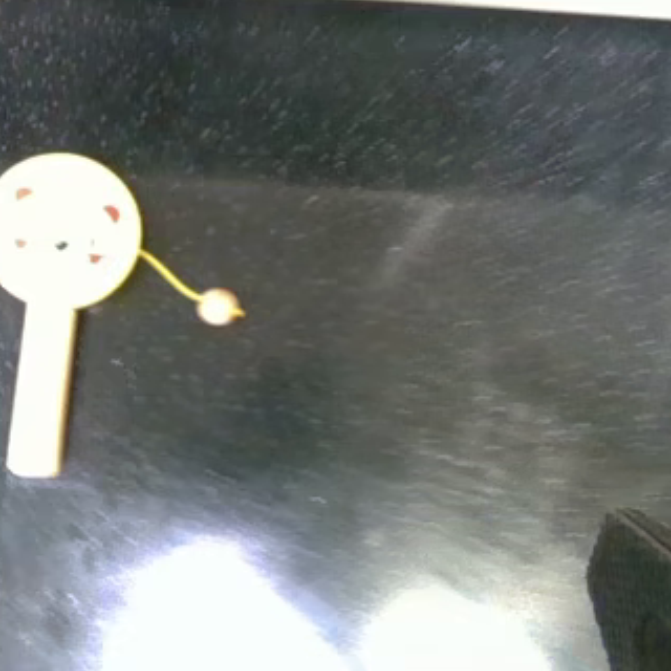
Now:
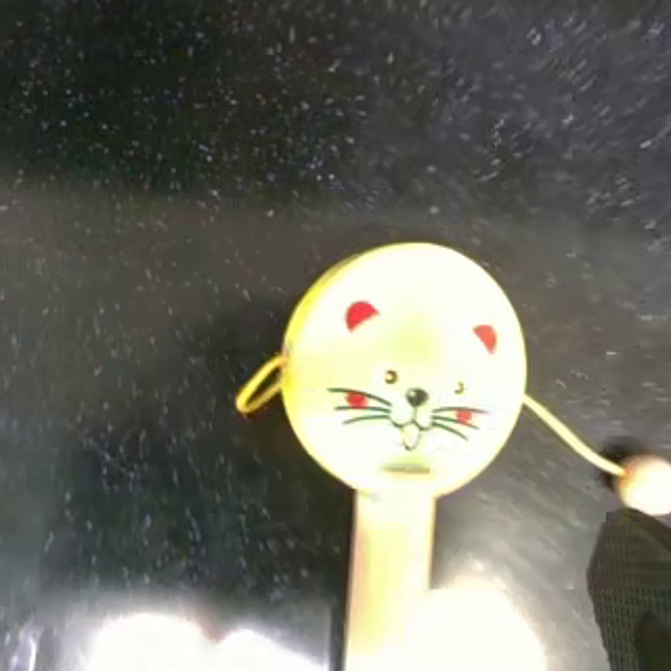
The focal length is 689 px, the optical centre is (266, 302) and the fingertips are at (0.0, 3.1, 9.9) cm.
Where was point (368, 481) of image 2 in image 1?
[30, 296]
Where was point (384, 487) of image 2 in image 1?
[41, 300]
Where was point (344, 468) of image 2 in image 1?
[16, 289]
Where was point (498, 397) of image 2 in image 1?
[119, 249]
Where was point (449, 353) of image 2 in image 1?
[85, 220]
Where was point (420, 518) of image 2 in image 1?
[65, 322]
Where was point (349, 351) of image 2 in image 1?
[16, 215]
